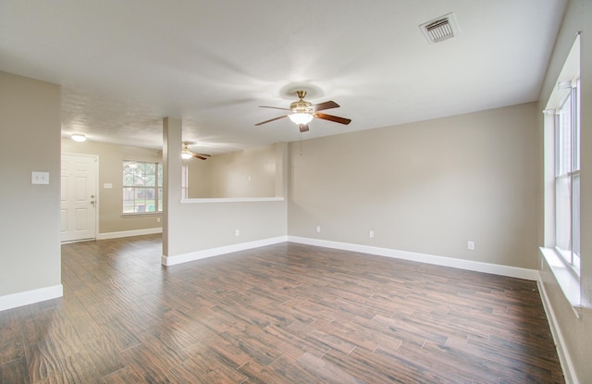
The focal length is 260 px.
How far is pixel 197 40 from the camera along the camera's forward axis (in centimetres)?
214

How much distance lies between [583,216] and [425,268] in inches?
116

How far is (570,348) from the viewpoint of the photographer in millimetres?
1680

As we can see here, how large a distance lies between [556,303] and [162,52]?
3.91 meters

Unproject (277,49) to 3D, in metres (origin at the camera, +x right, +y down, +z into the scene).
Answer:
(-0.16, -1.23, 2.28)

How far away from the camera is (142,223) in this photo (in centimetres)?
743

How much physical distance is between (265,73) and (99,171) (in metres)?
6.08

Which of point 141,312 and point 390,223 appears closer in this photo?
point 141,312

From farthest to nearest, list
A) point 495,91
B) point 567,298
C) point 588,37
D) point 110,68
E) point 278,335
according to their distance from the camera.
point 495,91
point 110,68
point 278,335
point 567,298
point 588,37

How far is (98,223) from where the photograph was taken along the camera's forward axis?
6.60 metres

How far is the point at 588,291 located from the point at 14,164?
4.69m

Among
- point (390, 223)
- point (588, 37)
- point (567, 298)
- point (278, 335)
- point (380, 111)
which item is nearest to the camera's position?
point (588, 37)

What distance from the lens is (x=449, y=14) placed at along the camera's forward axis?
1.84 metres

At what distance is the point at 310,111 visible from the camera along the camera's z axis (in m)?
3.13

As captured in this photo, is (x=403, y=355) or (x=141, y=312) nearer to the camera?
(x=403, y=355)

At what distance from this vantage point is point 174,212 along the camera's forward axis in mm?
4410

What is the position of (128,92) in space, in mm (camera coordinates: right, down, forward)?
(-2080, -1226, 3270)

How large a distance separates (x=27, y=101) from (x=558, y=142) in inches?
223

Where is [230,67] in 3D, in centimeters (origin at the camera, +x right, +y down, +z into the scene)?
(-64, -123, 260)

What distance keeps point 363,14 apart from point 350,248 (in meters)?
4.38

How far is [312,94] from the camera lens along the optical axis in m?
3.33

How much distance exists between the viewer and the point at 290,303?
9.34 feet

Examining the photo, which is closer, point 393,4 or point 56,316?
point 393,4
